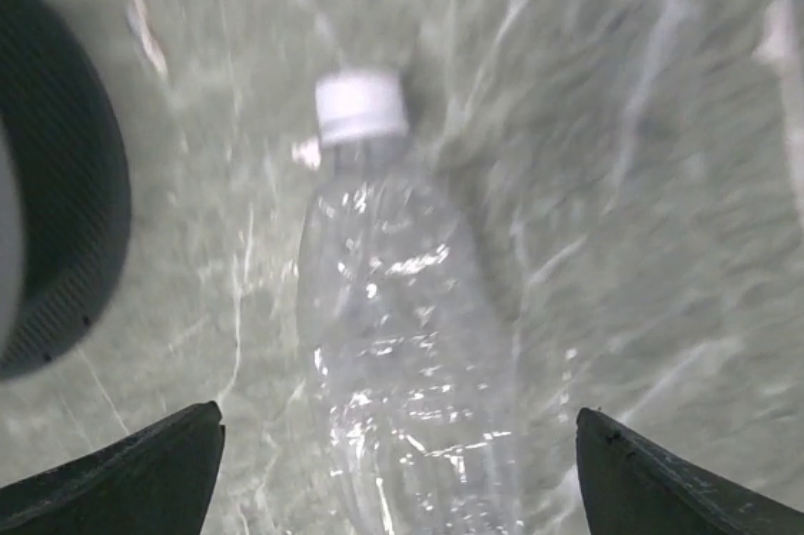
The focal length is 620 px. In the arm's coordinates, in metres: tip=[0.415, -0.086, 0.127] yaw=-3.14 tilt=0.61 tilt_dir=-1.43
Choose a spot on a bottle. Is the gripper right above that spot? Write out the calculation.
Bottle: pixel (399, 325)
Spot straight below the gripper: (436, 310)
Gap right in the image ≈ -0.016 m
Gap up in the image ≈ -0.007 m
Image right, in the arm's axes = (cos(yaw), sin(yaw)) = (cos(-3.14), sin(-3.14)) = (-1.000, -0.002)
Image up, in the arm's axes = (-sin(yaw), cos(yaw)) = (0.002, -1.000)
Move = gap right × image right + gap up × image up = -0.016 × (-1.000, -0.002) + (-0.007) × (0.002, -1.000) = (0.016, 0.007) m
Goal = tip + move = (0.415, -0.086) + (0.016, 0.007) = (0.431, -0.079) m
Length of the move = √(0.016² + 0.007²) = 0.017 m
Lined up (within 0.02 m)? 0.017 < 0.02, so yes
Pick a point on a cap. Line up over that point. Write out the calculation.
Cap: pixel (358, 93)
Spot straight below the gripper: (436, 310)
Gap right in the image ≈ -0.032 m
Gap up in the image ≈ 0.086 m
Image right, in the arm's axes = (cos(yaw), sin(yaw)) = (cos(-3.14), sin(-3.14)) = (-1.000, -0.002)
Image up, in the arm's axes = (-sin(yaw), cos(yaw)) = (0.002, -1.000)
Move = gap right × image right + gap up × image up = -0.032 × (-1.000, -0.002) + 0.086 × (0.002, -1.000) = (0.032, -0.086) m
Goal = tip + move = (0.415, -0.086) + (0.032, -0.086) = (0.447, -0.172) m
Length of the move = √(0.032² + (-0.086)²) = 0.092 m
Lined up before moving (within 0.02 m)? 0.092 ≥ 0.02, so no
